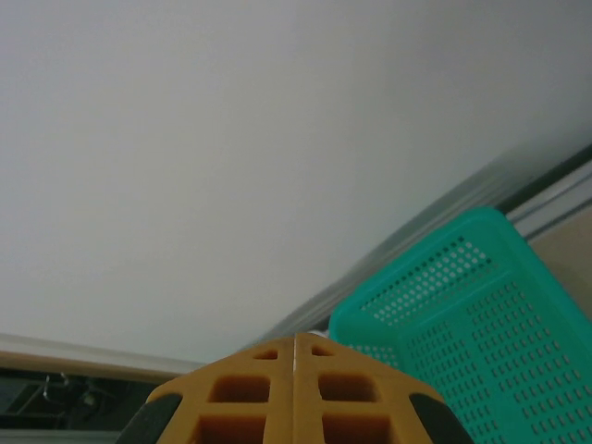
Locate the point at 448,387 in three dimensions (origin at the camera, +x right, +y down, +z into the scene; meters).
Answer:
(0.192, 0.208, 0.449)

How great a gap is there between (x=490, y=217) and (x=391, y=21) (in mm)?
217

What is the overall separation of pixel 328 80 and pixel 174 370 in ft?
2.443

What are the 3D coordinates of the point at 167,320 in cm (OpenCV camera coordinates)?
(-22.7, 18.2, 65.5)

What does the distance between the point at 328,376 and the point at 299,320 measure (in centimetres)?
67.2

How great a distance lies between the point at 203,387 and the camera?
67 millimetres

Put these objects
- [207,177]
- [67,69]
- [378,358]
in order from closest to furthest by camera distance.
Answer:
[67,69] < [207,177] < [378,358]

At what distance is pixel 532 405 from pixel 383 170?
29.9 centimetres

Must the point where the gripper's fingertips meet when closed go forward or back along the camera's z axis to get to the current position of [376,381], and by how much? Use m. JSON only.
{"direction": "back", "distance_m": 0.025}

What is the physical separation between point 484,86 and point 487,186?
0.166 meters

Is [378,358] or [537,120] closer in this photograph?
[537,120]

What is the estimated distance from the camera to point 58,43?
29.2 cm

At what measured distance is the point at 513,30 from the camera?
1.109ft

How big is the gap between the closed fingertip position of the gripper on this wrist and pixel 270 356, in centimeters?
1.5

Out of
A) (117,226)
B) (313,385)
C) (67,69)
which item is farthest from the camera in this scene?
(117,226)

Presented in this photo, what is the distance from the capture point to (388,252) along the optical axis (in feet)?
1.920

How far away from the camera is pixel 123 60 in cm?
31.0

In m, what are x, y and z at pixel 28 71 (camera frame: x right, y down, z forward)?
(-0.224, -0.125, 0.305)

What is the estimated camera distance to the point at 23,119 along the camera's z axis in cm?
33.5

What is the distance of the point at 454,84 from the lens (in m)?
0.372

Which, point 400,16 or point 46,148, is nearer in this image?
point 400,16

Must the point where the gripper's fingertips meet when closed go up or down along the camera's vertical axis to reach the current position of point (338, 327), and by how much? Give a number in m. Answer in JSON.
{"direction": "down", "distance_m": 0.113}

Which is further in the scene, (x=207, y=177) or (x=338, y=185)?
(x=338, y=185)

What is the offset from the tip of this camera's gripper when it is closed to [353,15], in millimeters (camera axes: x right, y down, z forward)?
(50, -208, 215)

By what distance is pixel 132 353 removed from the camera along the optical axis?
2.432 ft

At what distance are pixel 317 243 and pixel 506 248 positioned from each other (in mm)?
252

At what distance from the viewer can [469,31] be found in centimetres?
33.3
